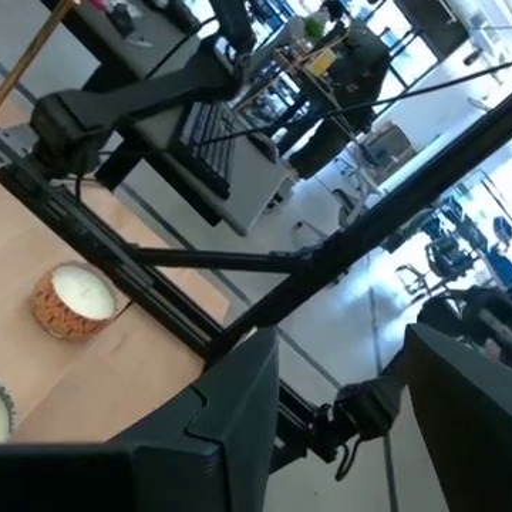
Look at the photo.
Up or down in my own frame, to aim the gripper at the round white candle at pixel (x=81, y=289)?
down
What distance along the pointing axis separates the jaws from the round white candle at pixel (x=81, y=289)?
24.4 cm
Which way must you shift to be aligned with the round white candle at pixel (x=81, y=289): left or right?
left
